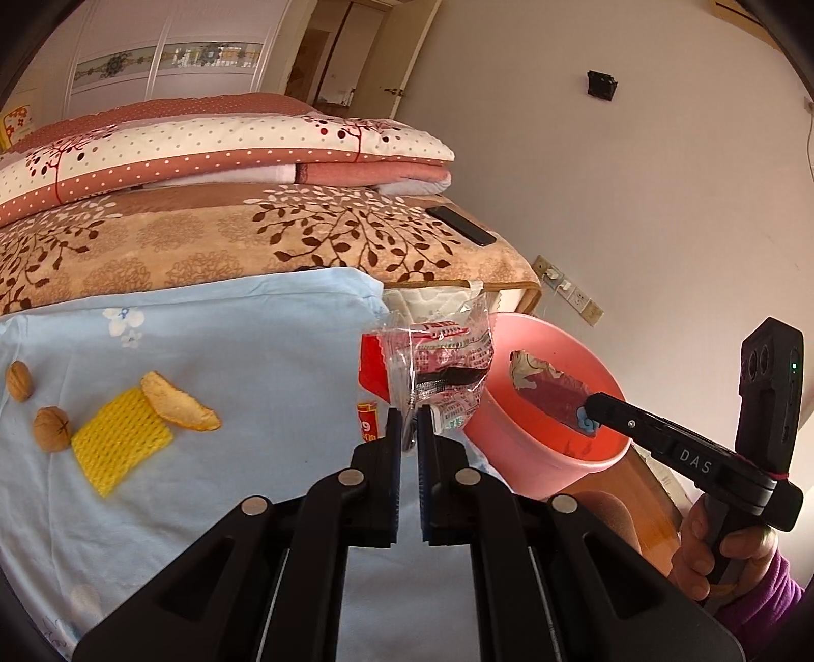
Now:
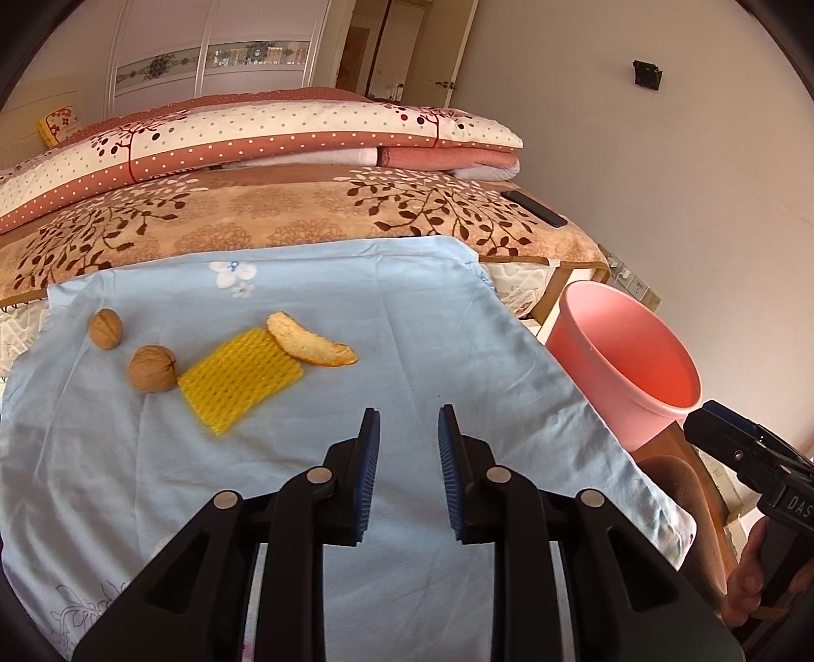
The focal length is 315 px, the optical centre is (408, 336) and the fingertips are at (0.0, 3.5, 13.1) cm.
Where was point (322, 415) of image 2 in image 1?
[189, 480]
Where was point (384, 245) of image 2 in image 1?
[275, 282]
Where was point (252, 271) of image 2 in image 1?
[140, 318]
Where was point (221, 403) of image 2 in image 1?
[103, 467]
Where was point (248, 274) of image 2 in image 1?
[137, 322]
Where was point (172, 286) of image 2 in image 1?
[73, 334]
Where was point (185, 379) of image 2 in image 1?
[76, 441]
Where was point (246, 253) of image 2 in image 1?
[138, 297]
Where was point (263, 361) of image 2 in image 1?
[138, 425]
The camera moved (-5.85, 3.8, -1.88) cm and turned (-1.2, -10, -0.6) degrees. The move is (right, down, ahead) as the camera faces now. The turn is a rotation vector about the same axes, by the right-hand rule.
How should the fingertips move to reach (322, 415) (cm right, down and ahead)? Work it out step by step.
In image 1: (189, 480)
Lens distortion: too large to triangulate
Estimated depth: about 19.3 cm
Right of the camera: about -5.5 cm
Down from the camera: about 5.1 cm
From the fingertips = (right, down, depth) - fingertips = (-5.5, 5.1, 19.3) - (0.0, 3.5, 13.1) = (-5.5, 1.6, 6.2) cm
Between the fingers? no
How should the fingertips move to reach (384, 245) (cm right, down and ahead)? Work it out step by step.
In image 1: (275, 282)
Lens distortion: too large to triangulate
Estimated depth: about 34.9 cm
Right of the camera: about -2.7 cm
Down from the camera: about -10.4 cm
From the fingertips = (right, down, depth) - fingertips = (-2.7, -10.4, 34.9) - (0.0, 3.5, 13.1) = (-2.7, -13.9, 21.8) cm
Between the fingers? no
